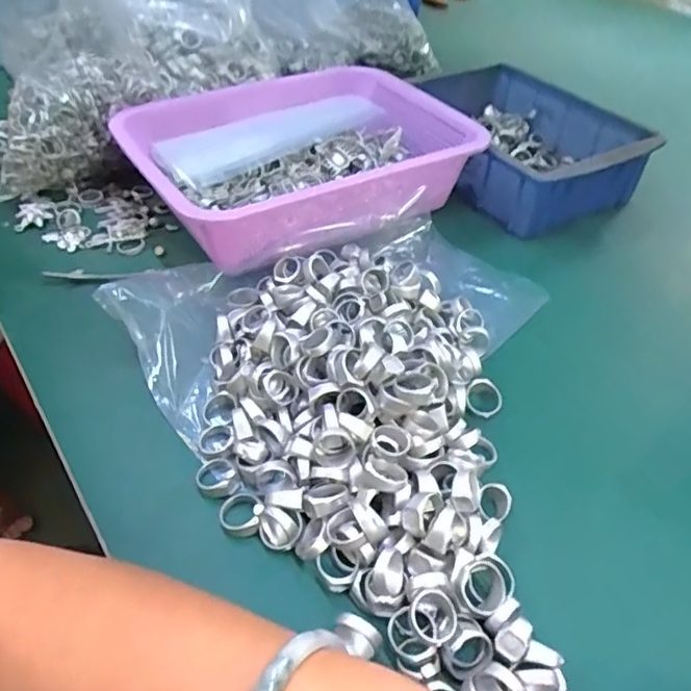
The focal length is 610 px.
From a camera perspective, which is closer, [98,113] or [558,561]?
[558,561]

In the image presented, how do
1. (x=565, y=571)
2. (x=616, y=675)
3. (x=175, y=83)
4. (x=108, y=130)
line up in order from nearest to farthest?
(x=616, y=675)
(x=565, y=571)
(x=108, y=130)
(x=175, y=83)

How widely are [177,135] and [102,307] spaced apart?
0.226 metres

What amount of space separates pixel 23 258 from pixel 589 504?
497 mm

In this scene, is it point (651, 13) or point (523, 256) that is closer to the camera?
point (523, 256)

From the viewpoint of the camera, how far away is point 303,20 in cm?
88.8

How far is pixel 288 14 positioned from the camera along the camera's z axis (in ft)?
2.803

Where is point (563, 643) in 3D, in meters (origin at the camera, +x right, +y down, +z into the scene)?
(0.111, 0.152, 0.312)

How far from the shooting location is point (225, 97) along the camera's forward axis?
61.2 centimetres

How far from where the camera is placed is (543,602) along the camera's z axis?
32.7 cm

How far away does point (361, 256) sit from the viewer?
0.516 meters

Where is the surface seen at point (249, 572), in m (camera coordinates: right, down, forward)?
(-0.054, 0.128, 0.345)

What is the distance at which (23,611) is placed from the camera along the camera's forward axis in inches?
9.27

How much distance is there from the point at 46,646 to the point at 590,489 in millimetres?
319

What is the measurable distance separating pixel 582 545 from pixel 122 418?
0.334m

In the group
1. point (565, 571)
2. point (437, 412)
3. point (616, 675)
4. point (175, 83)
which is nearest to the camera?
point (616, 675)

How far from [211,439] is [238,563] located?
8.5 cm

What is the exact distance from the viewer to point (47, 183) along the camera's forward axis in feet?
1.957

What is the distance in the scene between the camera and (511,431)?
41.3 centimetres

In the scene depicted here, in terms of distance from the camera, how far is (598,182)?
0.584m

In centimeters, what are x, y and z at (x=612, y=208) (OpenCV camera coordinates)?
(26.4, -13.5, 60.4)

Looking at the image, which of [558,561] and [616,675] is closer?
[616,675]

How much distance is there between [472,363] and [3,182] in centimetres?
46.7
